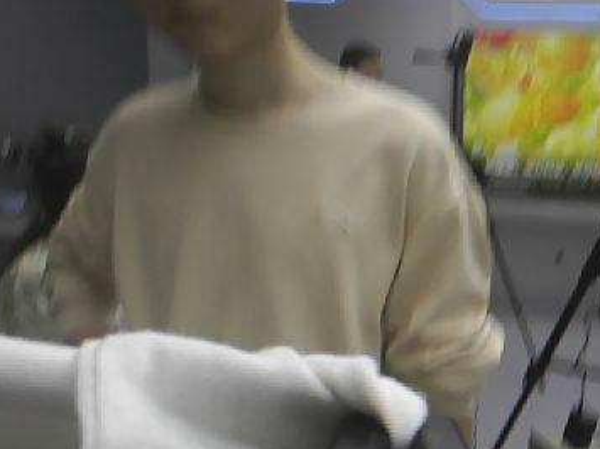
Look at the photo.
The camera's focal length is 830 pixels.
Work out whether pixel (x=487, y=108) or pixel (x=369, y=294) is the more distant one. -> pixel (x=487, y=108)
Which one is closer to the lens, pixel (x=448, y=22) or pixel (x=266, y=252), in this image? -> pixel (x=266, y=252)
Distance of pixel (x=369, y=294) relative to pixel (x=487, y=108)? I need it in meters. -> roughly 3.5m
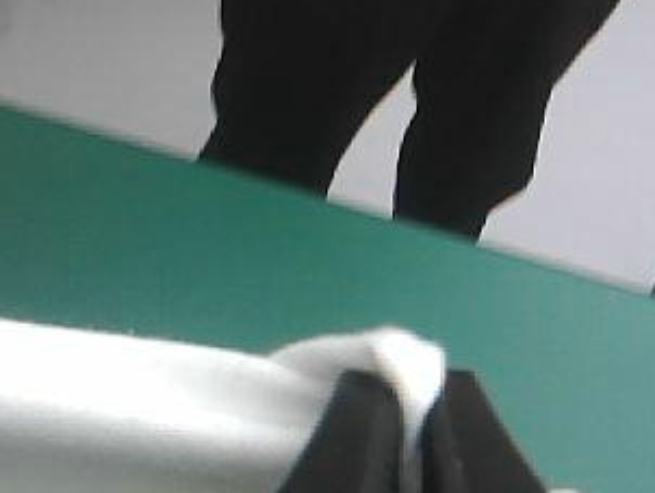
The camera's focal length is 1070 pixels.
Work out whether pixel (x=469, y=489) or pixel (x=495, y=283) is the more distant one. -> pixel (x=495, y=283)
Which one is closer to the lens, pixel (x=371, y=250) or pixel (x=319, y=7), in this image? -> pixel (x=371, y=250)
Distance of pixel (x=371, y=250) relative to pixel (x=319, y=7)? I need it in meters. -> roughly 0.3m
